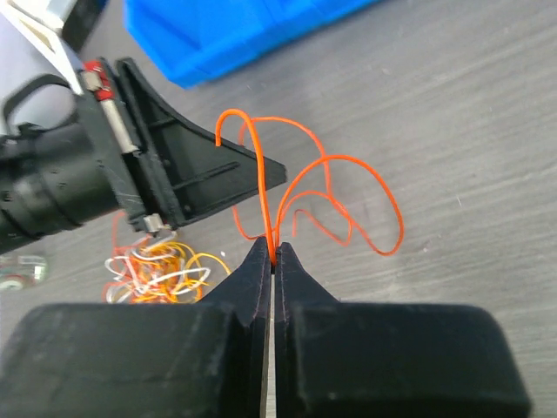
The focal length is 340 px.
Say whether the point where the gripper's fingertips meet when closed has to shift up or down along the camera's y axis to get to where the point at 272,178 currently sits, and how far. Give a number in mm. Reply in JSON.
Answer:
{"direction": "up", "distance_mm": 38}

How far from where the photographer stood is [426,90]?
0.308m

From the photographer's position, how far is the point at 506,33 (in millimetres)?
281

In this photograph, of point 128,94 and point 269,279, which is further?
point 128,94

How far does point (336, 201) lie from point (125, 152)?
0.690 ft

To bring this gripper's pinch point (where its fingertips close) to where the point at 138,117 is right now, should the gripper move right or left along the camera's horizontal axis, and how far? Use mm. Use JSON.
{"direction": "left", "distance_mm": 74}

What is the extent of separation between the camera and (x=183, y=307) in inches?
1.37

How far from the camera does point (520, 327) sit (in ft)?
0.841

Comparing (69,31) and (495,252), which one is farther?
(495,252)

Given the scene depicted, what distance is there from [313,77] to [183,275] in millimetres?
275

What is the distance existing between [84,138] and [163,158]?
42 mm

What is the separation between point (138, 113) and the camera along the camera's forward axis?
18.5 centimetres

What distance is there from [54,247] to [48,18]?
1.714 feet

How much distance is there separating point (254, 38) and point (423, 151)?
0.676ft

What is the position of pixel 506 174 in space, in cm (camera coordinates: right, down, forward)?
(18.2, -2.7, 27.1)

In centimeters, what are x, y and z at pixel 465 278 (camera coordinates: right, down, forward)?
(15.2, 5.7, 27.8)

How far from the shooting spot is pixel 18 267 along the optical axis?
1.825ft

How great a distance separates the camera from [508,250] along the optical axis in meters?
0.265

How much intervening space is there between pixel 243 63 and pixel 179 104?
0.396 ft

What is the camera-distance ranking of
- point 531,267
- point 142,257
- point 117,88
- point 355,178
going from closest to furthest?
point 117,88, point 531,267, point 355,178, point 142,257

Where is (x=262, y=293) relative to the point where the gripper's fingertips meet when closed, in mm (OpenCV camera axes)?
(-2, 4, -59)

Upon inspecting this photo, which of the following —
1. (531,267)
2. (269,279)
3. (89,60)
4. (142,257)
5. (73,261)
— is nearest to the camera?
(269,279)

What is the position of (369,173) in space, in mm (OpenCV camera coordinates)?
(86, -33, 326)

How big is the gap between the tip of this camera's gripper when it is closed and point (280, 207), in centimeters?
21.9

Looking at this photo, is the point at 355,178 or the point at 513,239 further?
the point at 355,178

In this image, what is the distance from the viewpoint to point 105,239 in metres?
0.516

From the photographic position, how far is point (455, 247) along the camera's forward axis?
283 mm
